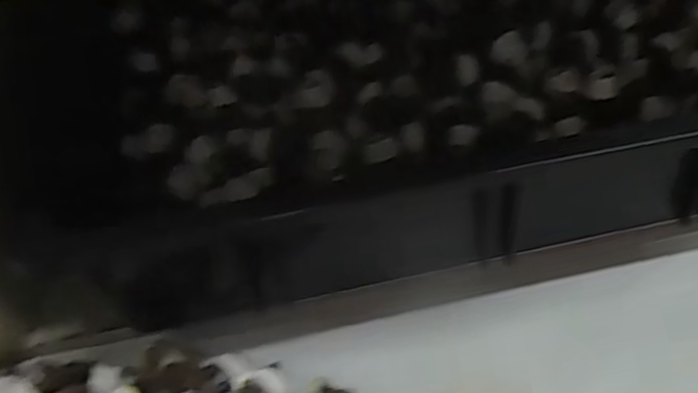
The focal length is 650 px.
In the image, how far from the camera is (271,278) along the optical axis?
1.218 ft

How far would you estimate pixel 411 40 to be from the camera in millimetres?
436

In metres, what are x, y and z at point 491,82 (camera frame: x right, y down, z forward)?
(0.089, -0.070, 0.400)

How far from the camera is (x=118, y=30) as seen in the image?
0.475 m

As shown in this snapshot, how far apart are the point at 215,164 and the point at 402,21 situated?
0.522 feet

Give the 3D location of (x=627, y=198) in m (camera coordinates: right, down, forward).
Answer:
(0.168, 0.001, 0.373)

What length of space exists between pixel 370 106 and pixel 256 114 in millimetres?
70

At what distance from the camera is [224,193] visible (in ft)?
1.260

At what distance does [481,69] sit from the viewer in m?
0.409

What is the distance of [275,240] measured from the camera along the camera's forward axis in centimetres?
37.7

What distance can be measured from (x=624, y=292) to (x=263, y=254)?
20.4 centimetres

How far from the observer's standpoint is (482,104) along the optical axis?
0.396 metres

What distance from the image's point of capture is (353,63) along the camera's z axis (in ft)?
1.383

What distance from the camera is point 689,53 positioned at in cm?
41.0

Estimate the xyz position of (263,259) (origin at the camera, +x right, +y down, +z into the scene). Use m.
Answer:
(-0.045, 0.036, 0.375)
